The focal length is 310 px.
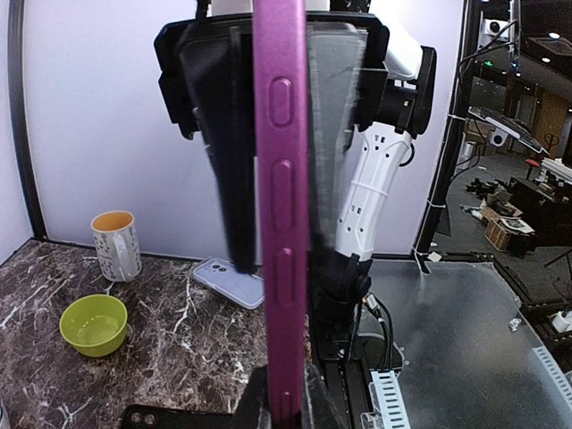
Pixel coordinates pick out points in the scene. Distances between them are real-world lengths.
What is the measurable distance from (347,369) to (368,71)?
0.431 m

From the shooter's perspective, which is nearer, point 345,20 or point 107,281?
point 345,20

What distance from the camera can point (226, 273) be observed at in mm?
594

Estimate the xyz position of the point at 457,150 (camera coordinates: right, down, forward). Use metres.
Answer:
(0.382, -0.140, 0.572)

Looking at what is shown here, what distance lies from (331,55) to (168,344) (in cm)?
46.6

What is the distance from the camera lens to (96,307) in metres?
0.430

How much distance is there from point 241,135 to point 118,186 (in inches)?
26.51

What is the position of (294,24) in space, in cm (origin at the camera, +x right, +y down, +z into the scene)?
(0.3, -3.2, 4.5)

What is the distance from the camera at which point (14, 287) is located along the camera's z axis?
463 millimetres

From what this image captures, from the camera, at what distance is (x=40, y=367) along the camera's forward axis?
331 mm

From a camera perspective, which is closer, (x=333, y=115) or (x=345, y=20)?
(x=333, y=115)

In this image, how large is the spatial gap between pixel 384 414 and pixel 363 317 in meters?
0.194

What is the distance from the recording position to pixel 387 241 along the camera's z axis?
70.4 cm

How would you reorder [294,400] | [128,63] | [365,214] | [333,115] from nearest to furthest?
[294,400] < [333,115] < [365,214] < [128,63]

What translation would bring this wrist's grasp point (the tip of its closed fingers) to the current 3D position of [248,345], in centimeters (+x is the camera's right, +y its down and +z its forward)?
(-4.9, 14.9, 36.0)

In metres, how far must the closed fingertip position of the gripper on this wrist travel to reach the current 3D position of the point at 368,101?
0.105

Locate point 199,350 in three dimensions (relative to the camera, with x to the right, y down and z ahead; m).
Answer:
(-0.121, 0.207, 0.431)

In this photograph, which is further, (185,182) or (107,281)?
(185,182)

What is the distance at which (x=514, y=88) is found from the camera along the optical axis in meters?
3.503

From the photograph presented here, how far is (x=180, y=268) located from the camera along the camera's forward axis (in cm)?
60.8

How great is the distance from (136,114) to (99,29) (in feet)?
0.705

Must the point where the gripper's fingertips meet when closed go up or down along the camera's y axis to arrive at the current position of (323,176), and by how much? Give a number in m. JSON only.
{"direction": "up", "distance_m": 0.065}

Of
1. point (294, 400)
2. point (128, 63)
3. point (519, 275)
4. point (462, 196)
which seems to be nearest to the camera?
point (294, 400)

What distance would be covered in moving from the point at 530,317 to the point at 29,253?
1.178 meters

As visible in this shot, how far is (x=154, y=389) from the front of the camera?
1.165ft

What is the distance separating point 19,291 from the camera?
456 millimetres

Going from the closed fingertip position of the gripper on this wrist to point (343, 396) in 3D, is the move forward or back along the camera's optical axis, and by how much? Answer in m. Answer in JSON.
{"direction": "forward", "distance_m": 0.281}
